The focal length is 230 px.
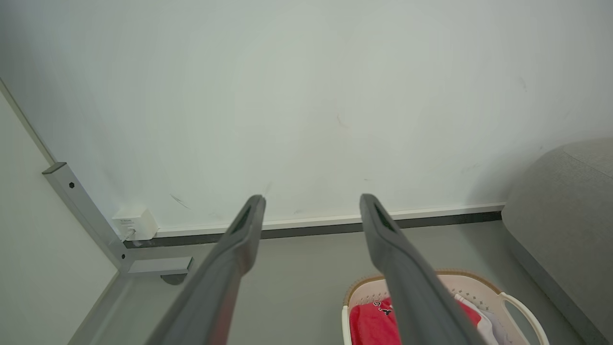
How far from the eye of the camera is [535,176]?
0.51 metres

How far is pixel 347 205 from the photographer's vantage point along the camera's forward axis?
714 millimetres

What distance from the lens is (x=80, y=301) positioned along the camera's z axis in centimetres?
49.2

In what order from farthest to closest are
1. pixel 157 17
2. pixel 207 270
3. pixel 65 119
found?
1. pixel 65 119
2. pixel 157 17
3. pixel 207 270

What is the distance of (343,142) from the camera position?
0.60 metres

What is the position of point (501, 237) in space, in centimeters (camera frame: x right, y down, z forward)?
(59.3, 16.8, 69.7)

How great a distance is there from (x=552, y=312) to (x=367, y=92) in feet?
2.17

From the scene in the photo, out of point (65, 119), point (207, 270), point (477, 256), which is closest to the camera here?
point (207, 270)

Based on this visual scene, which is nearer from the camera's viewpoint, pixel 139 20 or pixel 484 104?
pixel 139 20

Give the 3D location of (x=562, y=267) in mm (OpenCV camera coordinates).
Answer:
(515, 172, 445)

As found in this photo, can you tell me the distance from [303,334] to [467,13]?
76.4 cm

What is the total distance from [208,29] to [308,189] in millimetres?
444

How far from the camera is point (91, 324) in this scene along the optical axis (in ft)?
1.72

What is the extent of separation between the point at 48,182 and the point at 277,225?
1.756ft

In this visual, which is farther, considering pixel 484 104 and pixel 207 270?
pixel 484 104

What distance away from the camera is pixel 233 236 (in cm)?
8.2

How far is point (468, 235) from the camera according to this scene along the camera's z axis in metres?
0.72

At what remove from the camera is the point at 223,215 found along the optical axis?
2.375ft

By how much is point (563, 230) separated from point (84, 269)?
1.03 meters

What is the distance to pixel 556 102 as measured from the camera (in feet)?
1.82

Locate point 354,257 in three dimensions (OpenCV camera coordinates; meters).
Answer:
(0.139, 0.220, 0.688)

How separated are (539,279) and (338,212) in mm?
506

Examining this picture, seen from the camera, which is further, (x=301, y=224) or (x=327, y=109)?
(x=301, y=224)
